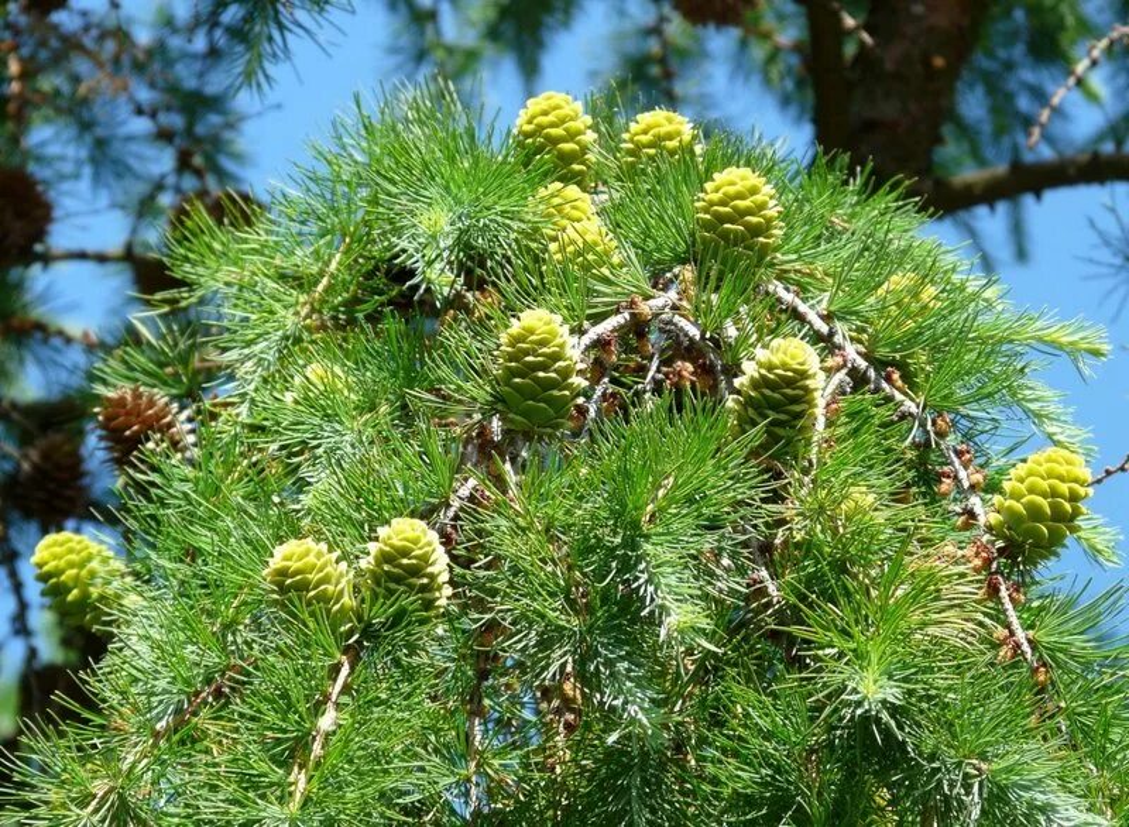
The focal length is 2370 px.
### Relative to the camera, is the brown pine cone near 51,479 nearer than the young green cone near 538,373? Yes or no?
No.

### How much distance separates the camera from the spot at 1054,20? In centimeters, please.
110.3 centimeters.

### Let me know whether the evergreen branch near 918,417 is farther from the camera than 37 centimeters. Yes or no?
Yes.

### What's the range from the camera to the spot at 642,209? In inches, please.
22.9 inches.

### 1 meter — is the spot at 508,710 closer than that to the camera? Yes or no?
Yes.

